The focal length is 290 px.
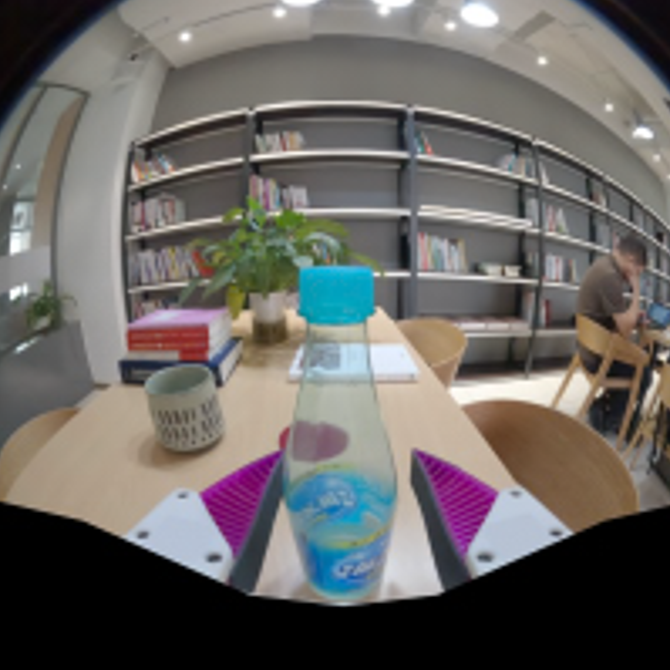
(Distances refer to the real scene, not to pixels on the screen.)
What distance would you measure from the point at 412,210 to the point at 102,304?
2.453 m

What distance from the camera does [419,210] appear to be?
1759mm

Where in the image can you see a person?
(607, 291)

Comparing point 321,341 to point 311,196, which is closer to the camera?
point 321,341

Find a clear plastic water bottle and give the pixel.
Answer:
[338, 436]

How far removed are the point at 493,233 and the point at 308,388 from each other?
2490 mm

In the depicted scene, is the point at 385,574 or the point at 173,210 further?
the point at 173,210

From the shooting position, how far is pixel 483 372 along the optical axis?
223.2cm

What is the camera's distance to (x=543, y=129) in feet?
5.712

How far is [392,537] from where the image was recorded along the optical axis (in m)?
0.215

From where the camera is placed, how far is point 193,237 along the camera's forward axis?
206.7 cm

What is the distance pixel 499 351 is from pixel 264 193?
2.333 m

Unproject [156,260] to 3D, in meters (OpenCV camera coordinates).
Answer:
(-1.390, -0.577, 1.928)

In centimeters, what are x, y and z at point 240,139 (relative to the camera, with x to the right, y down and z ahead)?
(-75.4, -153.5, 184.6)

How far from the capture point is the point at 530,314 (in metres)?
2.059

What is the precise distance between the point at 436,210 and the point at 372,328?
130.2 cm

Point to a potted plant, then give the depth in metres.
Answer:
(271, 260), 0.612 metres

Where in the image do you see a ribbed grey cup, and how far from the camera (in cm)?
(190, 405), 30.7 cm

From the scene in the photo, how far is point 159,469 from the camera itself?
28.4 centimetres

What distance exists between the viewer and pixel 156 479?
26.6cm

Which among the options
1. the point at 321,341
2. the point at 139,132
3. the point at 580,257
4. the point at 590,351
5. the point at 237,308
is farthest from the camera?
the point at 580,257

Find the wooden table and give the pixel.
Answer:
[102, 462]
